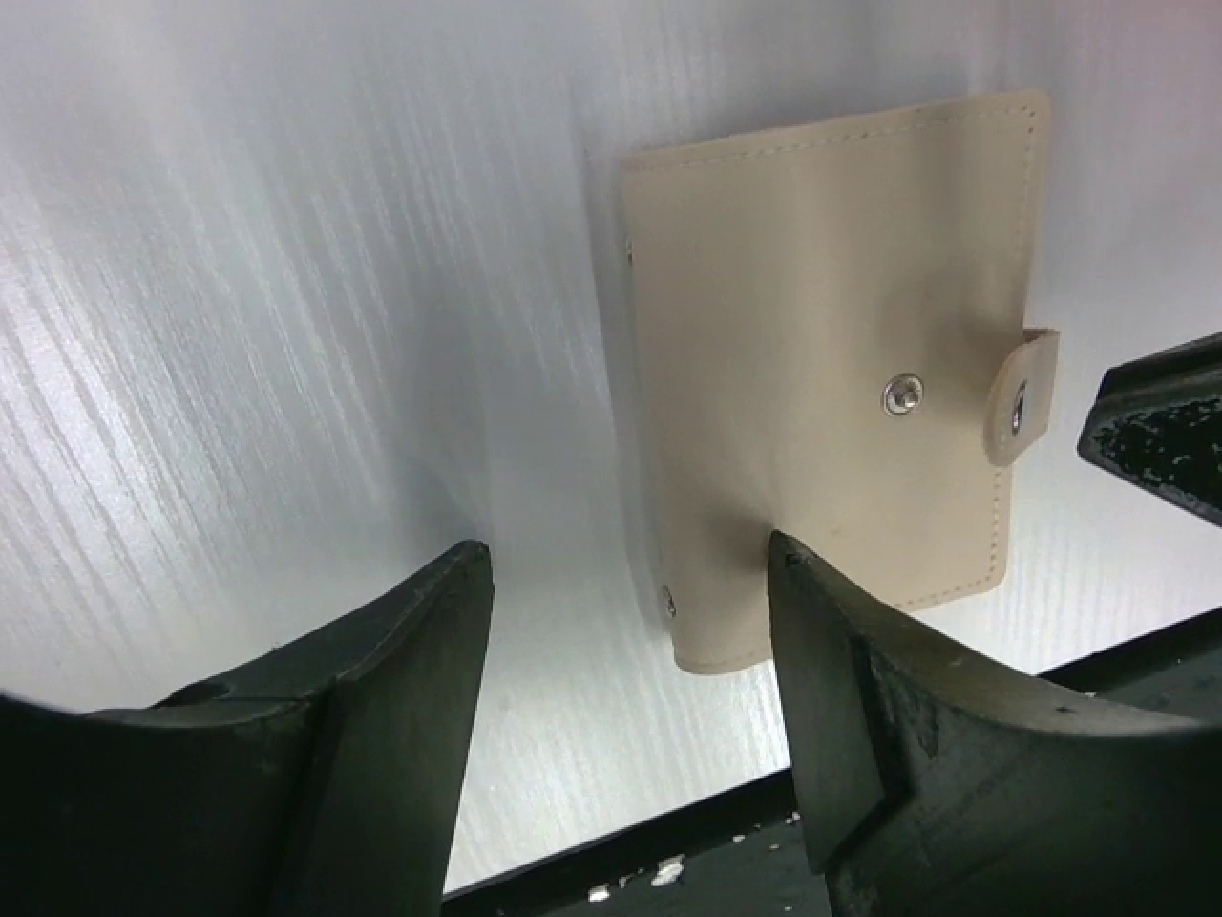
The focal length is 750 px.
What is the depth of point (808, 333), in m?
0.139
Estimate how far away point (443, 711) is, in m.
0.112
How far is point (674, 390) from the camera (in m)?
0.140
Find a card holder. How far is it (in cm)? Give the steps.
Position in the image: (846, 383)
Endpoints: (648, 407), (1054, 361)
Apparent size = √((1054 - 648)² + (407 - 361)²) = 409 px
True size ≈ 8.1 cm
Distance = focal length · true size / apparent size = 750 · 8.1 / 409 = 14.9 cm
